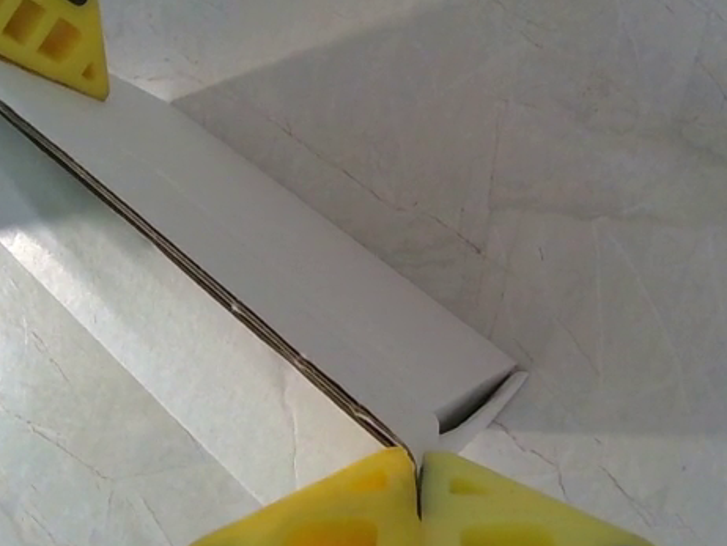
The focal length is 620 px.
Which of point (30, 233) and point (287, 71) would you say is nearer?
point (30, 233)

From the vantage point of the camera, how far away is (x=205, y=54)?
0.928 feet

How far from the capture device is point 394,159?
247 millimetres

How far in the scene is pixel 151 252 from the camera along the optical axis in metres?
0.126

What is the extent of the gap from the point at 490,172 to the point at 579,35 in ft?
0.197

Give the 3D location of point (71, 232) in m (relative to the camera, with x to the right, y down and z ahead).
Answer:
(-0.062, -0.009, 0.136)

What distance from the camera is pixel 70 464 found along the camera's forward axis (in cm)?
30.2

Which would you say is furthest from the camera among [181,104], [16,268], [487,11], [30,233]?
[16,268]

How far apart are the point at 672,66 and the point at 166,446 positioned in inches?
10.13

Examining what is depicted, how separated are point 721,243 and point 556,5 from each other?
0.106 metres

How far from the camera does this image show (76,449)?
30.1 cm

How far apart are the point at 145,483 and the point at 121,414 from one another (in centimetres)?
3.3

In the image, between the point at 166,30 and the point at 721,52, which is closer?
the point at 721,52

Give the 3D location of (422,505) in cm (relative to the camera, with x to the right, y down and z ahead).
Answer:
(0.7, 2.8, 7.4)

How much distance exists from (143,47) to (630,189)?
0.229 meters

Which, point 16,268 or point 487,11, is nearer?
point 487,11

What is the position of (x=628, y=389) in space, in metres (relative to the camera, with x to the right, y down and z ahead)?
(0.093, 0.041, 0.210)

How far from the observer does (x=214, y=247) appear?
0.132 meters

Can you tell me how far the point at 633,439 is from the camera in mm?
209

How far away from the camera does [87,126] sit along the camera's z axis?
15.6cm

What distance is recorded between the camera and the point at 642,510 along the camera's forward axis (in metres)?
0.207

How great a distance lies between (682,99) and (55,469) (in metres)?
0.315

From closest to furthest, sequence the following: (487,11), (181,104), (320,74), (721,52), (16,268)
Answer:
(721,52) < (487,11) < (320,74) < (181,104) < (16,268)
